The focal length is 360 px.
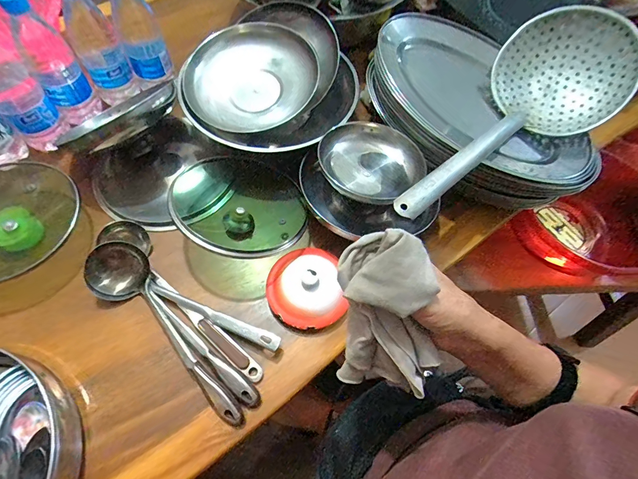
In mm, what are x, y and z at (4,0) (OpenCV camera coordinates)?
(-376, -285, 426)

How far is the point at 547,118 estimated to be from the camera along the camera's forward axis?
1.666 feet

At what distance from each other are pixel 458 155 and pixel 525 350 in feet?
0.748

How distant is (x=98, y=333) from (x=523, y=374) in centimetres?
45.5

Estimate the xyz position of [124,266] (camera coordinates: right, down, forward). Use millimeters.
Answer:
(-231, 32, 424)

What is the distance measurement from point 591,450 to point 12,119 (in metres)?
0.714

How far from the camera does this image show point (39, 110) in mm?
492

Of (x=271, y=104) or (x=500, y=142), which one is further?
(x=271, y=104)

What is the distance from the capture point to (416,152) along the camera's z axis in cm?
48.4

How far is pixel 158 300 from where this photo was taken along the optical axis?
0.424 m

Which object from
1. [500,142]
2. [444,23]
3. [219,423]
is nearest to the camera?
[219,423]

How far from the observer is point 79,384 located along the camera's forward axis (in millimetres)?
392

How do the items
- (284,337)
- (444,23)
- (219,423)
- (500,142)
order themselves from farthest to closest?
(444,23), (500,142), (284,337), (219,423)

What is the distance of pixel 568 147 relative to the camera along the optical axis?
0.492 m

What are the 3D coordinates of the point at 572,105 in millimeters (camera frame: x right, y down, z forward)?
(360, -190, 505)

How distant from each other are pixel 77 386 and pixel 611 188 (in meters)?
1.035

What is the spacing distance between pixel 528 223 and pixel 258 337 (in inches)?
23.16

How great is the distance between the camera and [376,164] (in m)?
0.500

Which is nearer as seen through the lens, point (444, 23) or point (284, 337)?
point (284, 337)

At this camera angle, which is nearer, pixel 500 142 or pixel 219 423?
pixel 219 423

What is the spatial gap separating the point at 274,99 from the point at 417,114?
0.213m

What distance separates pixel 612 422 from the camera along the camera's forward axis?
23.3 cm

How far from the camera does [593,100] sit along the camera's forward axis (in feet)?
1.609
